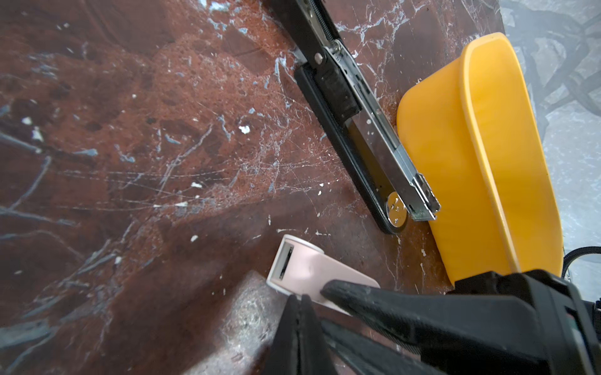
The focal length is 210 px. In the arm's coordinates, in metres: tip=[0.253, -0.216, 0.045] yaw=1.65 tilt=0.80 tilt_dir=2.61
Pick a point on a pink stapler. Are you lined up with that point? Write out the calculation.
Pink stapler: at (302, 270)
Where the gripper would land if lowered vertically: (265, 287)
Error right in the picture ~ 0.008 m
Error up in the picture ~ 0.013 m
Picture right, in the arm's axes = (cos(yaw), sin(yaw)) = (cos(1.65), sin(1.65)) = (-0.079, 0.997)
Picture up, in the arm's axes = (-sin(yaw), cos(yaw)) = (-0.997, -0.079)
Move = error right * picture right + error up * picture up = 0.008 * (-0.079, 0.997) + 0.013 * (-0.997, -0.079) = (-0.014, 0.007) m
Target = tip + move = (0.253, -0.216) + (-0.014, 0.007) = (0.239, -0.209) m
Length of the move = sqrt((-0.014)**2 + 0.007**2) = 0.016 m
Lined up (within 0.02 m)? 0.016 < 0.02, so yes
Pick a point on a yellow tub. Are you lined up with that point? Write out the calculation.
Yellow tub: at (439, 155)
Where the gripper would land if lowered vertically: (265, 287)
Error right in the picture ~ 0.133 m
Error up in the picture ~ 0.087 m
Picture right, in the arm's axes = (cos(yaw), sin(yaw)) = (cos(1.65), sin(1.65)) = (-0.079, 0.997)
Picture up, in the arm's axes = (-sin(yaw), cos(yaw)) = (-0.997, -0.079)
Move = error right * picture right + error up * picture up = 0.133 * (-0.079, 0.997) + 0.087 * (-0.997, -0.079) = (-0.097, 0.126) m
Target = tip + move = (0.253, -0.216) + (-0.097, 0.126) = (0.156, -0.090) m
Length of the move = sqrt((-0.097)**2 + 0.126**2) = 0.159 m
Lined up (within 0.02 m)? 0.159 >= 0.02, so no
